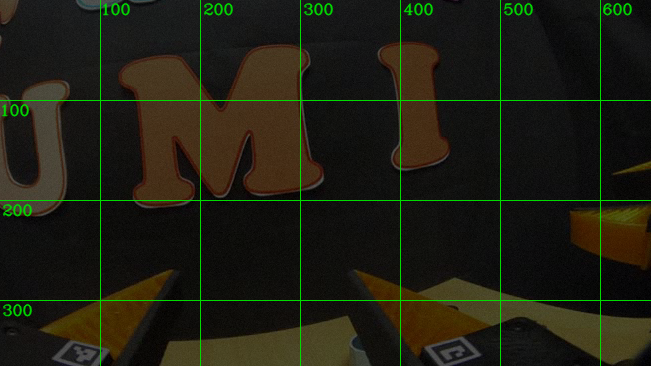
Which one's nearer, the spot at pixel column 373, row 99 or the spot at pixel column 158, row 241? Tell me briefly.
The spot at pixel column 158, row 241 is in front.
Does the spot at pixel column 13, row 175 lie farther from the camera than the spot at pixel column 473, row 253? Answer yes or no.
no
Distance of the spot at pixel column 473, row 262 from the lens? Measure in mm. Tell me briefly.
I'd estimate 794 millimetres.
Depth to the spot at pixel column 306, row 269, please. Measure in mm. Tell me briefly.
Estimated at 639 millimetres.
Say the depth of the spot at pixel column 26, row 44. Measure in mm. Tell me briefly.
388 millimetres or so.
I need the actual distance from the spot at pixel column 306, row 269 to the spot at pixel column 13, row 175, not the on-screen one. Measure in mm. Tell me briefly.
About 664 millimetres.
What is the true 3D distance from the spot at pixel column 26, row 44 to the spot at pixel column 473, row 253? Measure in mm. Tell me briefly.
Estimated: 1227 millimetres.
